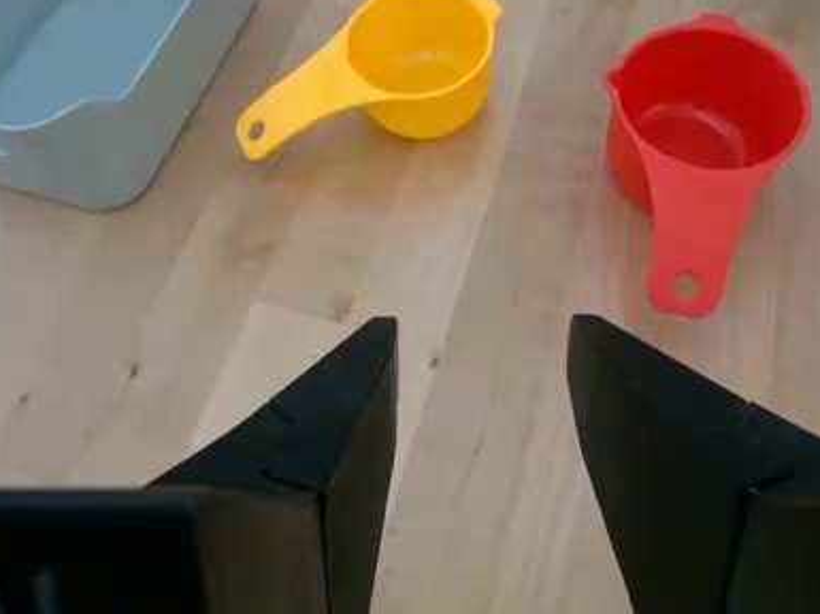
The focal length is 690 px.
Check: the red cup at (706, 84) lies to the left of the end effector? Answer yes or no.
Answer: no
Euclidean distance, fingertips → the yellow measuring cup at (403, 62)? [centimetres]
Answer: 29.5
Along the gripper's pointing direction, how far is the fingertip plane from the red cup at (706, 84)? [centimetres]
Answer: 24.9
